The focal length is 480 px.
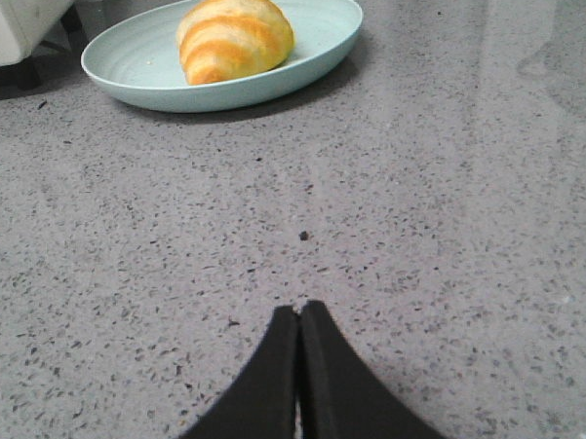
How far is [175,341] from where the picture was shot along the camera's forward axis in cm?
16.9

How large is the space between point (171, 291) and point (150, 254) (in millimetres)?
27

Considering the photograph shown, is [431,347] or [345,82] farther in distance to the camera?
[345,82]

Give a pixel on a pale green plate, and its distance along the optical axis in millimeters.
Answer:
[134,69], 374 millimeters

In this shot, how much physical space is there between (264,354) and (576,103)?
0.248 meters

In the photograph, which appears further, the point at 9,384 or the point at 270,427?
the point at 9,384

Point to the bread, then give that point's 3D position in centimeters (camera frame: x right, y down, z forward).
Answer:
(234,35), at (-3.8, -12.1, 31.2)

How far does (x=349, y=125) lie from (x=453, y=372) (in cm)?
16.3

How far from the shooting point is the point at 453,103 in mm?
275

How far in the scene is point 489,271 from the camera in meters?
0.174

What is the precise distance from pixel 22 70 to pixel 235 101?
0.191 m

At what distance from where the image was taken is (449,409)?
0.449ft

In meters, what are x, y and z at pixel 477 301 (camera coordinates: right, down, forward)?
(0.063, 0.028, 0.165)

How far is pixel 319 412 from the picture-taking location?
2.81 inches

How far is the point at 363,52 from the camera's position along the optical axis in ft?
1.167

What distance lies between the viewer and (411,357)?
0.497ft

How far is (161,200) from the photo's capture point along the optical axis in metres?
0.238

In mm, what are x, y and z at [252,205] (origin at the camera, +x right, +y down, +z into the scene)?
(-19, -6, 225)

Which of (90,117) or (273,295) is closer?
(273,295)
